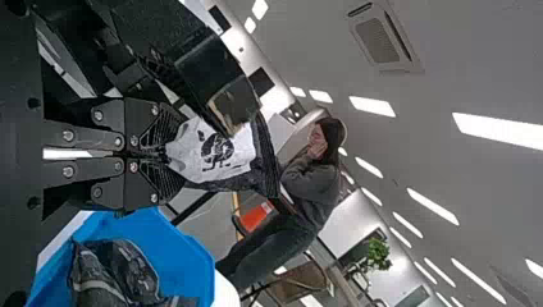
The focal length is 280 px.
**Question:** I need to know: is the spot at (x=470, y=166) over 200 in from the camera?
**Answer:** No

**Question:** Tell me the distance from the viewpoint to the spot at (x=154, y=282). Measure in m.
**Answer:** 0.400 m, roughly.

